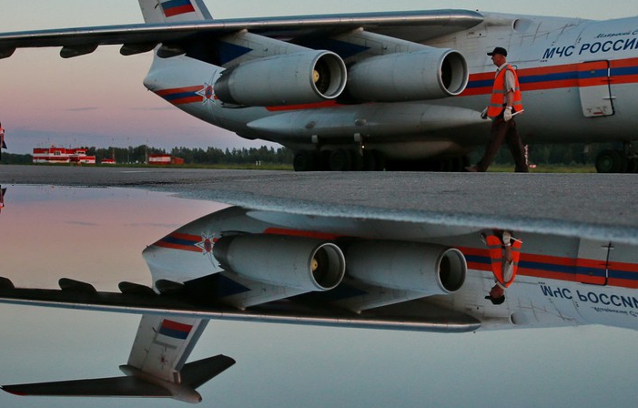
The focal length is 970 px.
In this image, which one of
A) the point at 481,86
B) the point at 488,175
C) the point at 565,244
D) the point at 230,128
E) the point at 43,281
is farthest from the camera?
the point at 230,128

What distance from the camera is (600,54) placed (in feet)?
39.8

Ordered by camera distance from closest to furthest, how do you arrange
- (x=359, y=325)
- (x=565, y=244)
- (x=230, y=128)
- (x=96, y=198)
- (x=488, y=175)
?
(x=359, y=325) < (x=565, y=244) < (x=96, y=198) < (x=488, y=175) < (x=230, y=128)

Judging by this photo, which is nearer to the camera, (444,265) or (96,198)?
(444,265)

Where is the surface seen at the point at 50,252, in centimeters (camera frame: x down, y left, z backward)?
(21, 117, -421)

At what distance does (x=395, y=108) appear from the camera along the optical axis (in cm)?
1432

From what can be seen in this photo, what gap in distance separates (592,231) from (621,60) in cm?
825

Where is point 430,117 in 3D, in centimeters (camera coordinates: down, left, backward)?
(-124, -159, -1392)

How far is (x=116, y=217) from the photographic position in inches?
253

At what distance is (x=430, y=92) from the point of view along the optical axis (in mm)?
13130

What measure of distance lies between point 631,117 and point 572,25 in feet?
5.25

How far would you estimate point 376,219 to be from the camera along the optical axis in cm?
531

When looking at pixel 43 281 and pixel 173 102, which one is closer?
pixel 43 281

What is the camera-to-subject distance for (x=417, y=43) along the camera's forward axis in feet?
48.9

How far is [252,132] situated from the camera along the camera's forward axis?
16928 mm

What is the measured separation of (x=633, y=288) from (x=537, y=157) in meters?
29.7

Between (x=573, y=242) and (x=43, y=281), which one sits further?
(x=573, y=242)

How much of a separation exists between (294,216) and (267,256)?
6.74 ft

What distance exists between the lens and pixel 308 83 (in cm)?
1328

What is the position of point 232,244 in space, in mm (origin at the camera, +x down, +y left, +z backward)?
(179, 381, -4250)

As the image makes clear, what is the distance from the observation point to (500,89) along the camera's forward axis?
1197 cm

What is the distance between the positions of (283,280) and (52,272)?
0.95 meters

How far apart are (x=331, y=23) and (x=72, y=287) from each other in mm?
11219
